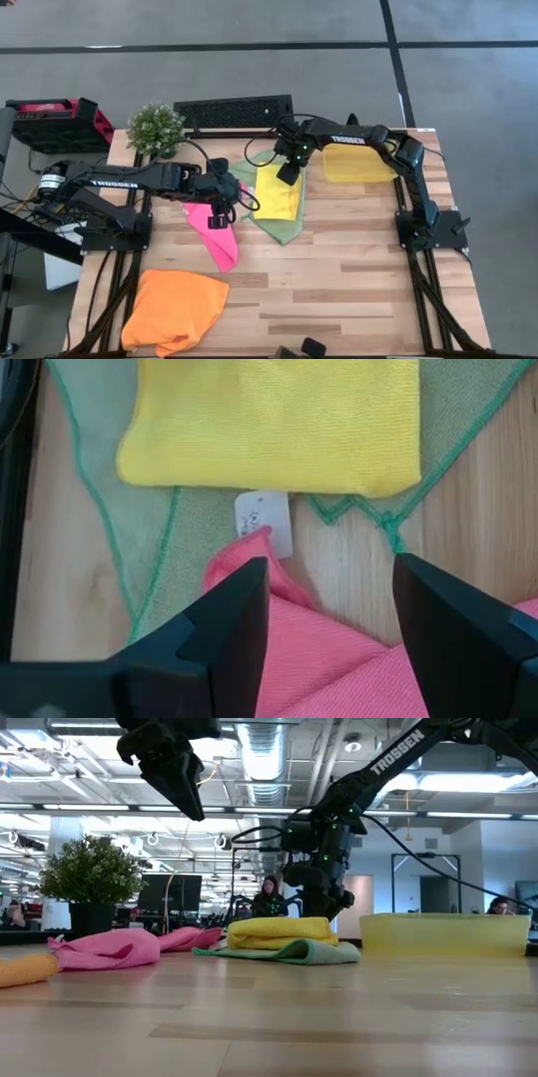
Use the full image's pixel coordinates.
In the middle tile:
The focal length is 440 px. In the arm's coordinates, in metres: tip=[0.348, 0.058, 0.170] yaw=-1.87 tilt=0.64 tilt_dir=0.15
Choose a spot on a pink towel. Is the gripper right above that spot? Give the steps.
Pink towel: at (318, 687)
Spot straight below the gripper: (393, 587)
Error right in the picture: about -0.049 m
Error up in the picture: about -0.061 m
Picture right, in the arm's axes = (cos(yaw), sin(yaw)) = (cos(-1.87), sin(-1.87)) = (-0.295, -0.956)
Picture up, in the arm's axes = (-sin(yaw), cos(yaw)) = (0.956, -0.295)
Move = error right * picture right + error up * picture up = -0.049 * (-0.295, -0.956) + (-0.061) * (0.956, -0.295) = (-0.044, 0.065) m
New position = tip + move = (0.348, 0.058) + (-0.044, 0.065) = (0.304, 0.123) m
Length of the move = sqrt((-0.044)^2 + 0.065^2) = 0.078 m
Lined up (within 0.02 m)? 0.078 >= 0.02, so no
